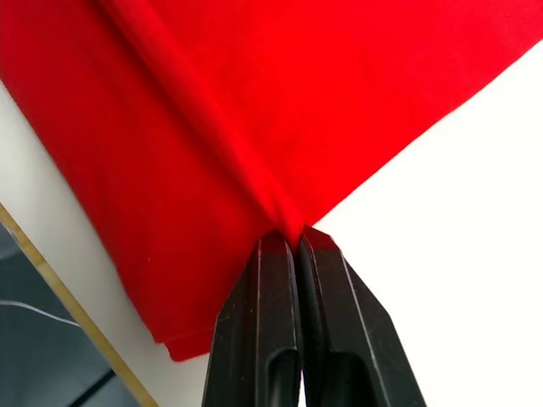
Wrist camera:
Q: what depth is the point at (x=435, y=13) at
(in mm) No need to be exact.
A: 126
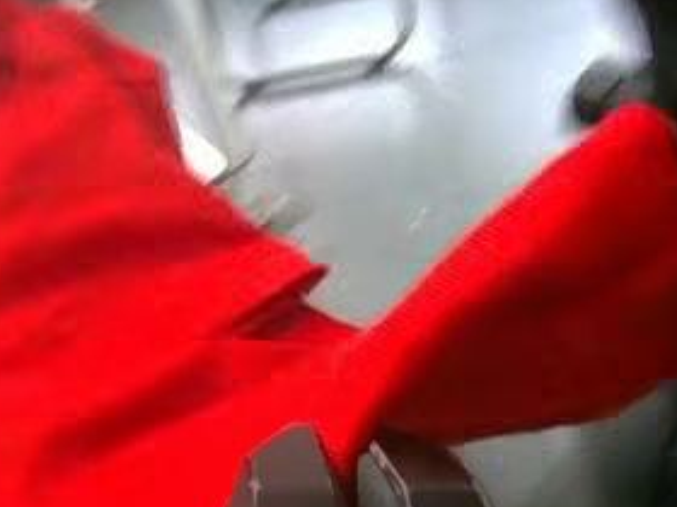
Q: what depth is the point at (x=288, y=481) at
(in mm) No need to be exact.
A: 74
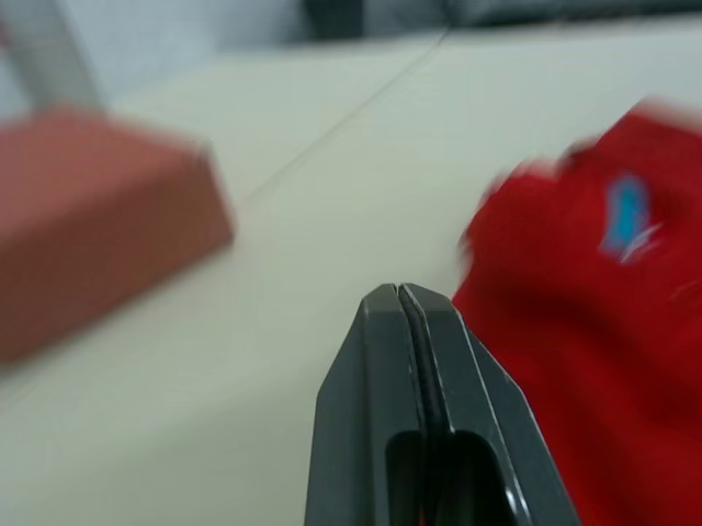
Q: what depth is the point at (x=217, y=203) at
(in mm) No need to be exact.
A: 239
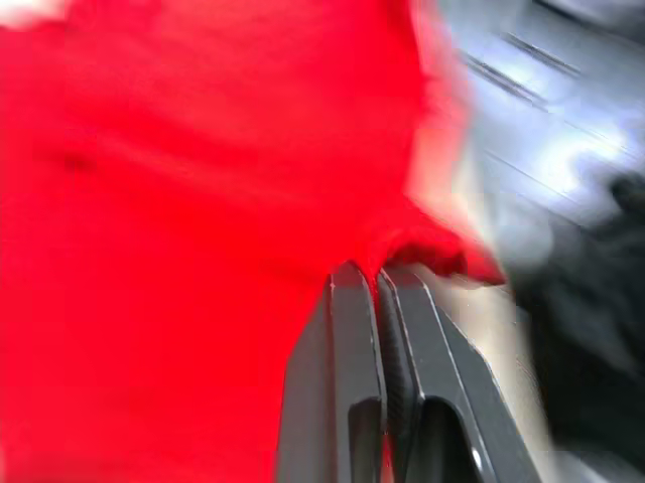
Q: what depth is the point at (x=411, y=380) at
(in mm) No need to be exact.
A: 62
